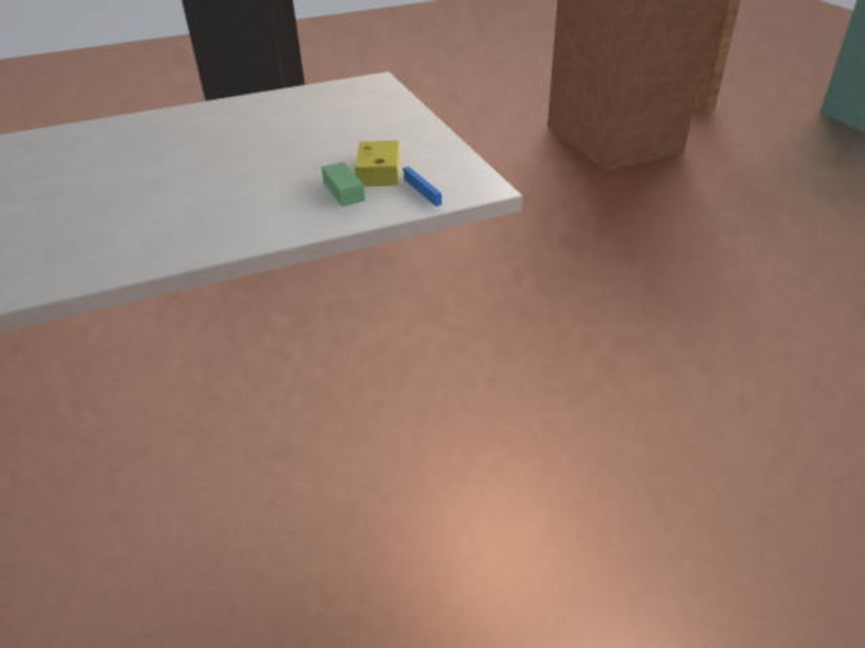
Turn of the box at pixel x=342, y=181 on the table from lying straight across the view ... 65 deg
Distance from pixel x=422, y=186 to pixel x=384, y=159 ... 9cm
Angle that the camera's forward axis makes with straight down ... 51 deg
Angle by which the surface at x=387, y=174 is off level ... 90 deg
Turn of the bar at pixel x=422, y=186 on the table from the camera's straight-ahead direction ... 28 deg
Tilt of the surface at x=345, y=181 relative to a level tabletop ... 1 deg
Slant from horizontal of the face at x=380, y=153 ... 1 deg
